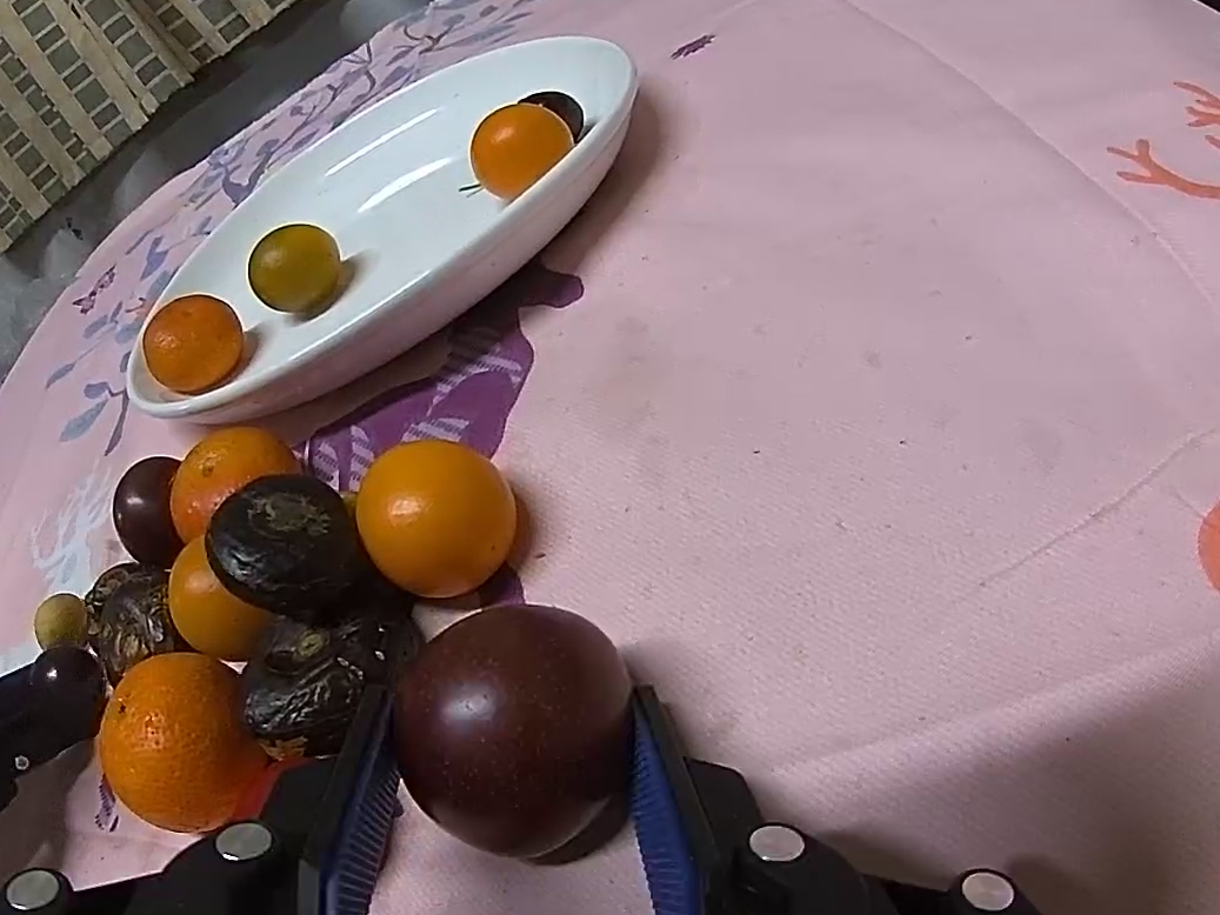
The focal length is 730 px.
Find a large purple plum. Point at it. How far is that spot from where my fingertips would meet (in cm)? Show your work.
Where the fingertips would meet: pixel (519, 723), depth ≈ 12.9 cm
Large purple plum: pixel (514, 727), depth ≈ 9.8 cm
Forward = object depth - fingertip depth = 9.8 - 12.9 = -3.1 cm
Right of the fingertips ≈ -0.1 cm
Down from the fingertips ≈ -0.8 cm
Straight-line distance = √(forward² + right² + down²) = √((-3.1)² + (-0.1)² + (-0.8)²) = 3.2 cm
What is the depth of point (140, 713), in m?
0.15
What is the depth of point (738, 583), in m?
0.13
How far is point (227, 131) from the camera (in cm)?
105.0
